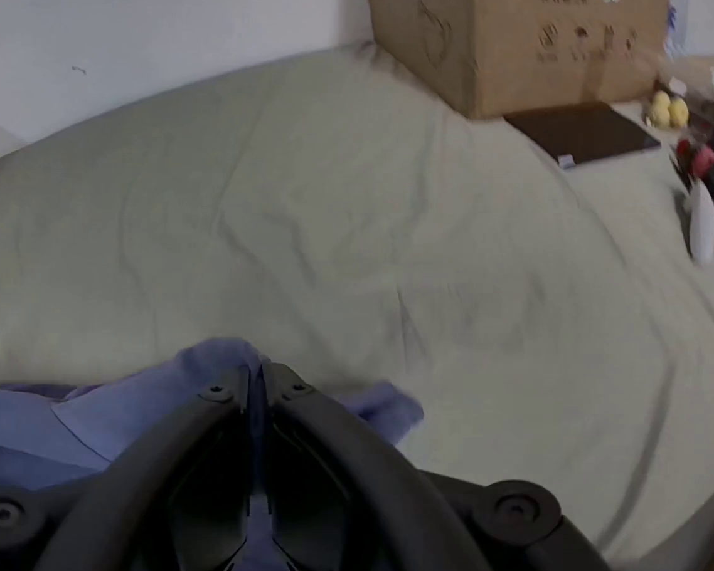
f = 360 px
Of the point at (522,272) and the point at (333,190), the lower depth value goes to the point at (522,272).
For the point at (309,342) versus the point at (196,183), the deeper object is the point at (196,183).
Between the point at (477,207) and the point at (354,463), the greater distance from the camera belongs to the point at (477,207).
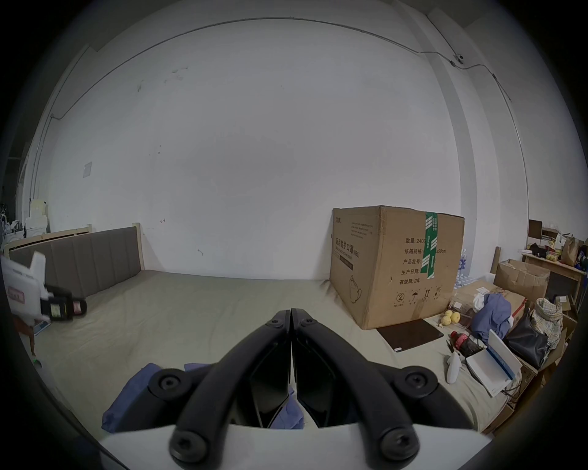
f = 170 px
Of the point at (408,255) and the point at (176,214), the lower depth value goes to the point at (408,255).
For the point at (420,304) versus the point at (310,252), the deeper object is the point at (310,252).
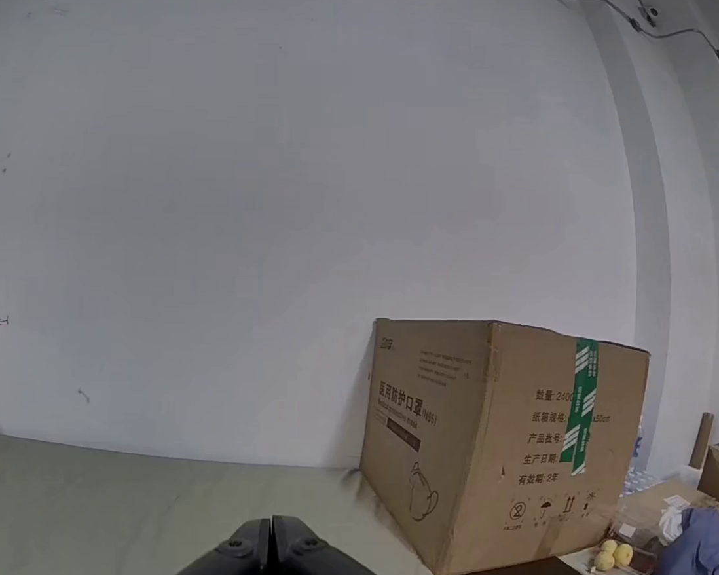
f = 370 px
Of the point at (124,217) and the point at (456,423), the lower depth value goes to the point at (456,423).
For the point at (164,123) versus the point at (450,107), the deeper object is the point at (450,107).
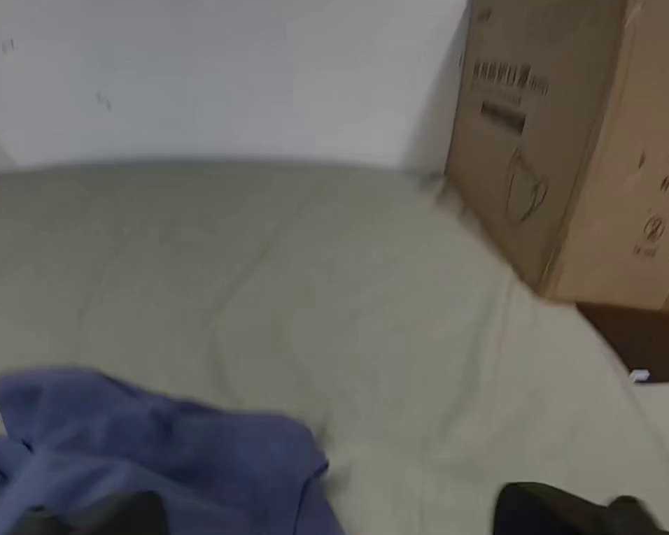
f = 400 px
Of the point at (103,259) and the point at (202,223), the lower depth value goes to the point at (103,259).
For the point at (644,254) versus the point at (115,347), the deeper object is the point at (644,254).
